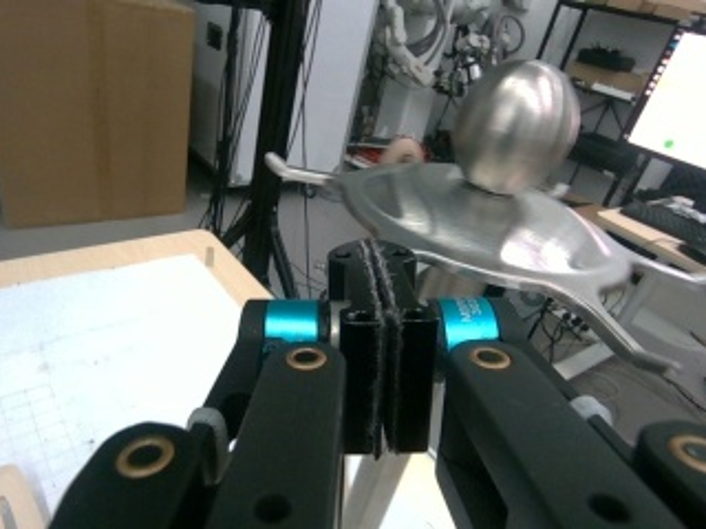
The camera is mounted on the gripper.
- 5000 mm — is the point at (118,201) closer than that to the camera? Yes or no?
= Yes.
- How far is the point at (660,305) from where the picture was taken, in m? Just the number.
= 1.746
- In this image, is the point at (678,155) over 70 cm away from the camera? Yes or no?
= Yes.
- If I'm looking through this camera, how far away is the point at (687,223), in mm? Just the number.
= 1466
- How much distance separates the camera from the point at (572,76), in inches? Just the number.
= 109.5
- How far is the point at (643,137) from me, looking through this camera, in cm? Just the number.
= 157.8
